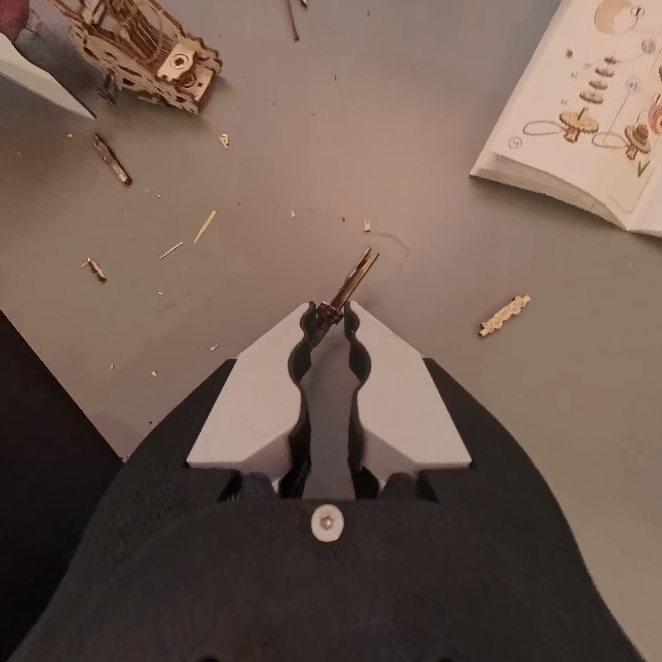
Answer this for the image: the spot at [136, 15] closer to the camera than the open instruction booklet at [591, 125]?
no
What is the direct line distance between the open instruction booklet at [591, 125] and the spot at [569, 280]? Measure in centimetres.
7.9 cm
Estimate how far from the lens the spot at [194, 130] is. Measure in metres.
0.209 m
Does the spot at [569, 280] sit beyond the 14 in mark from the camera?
no
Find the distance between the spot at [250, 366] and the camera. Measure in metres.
0.090 m
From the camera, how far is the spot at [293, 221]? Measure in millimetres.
187 mm
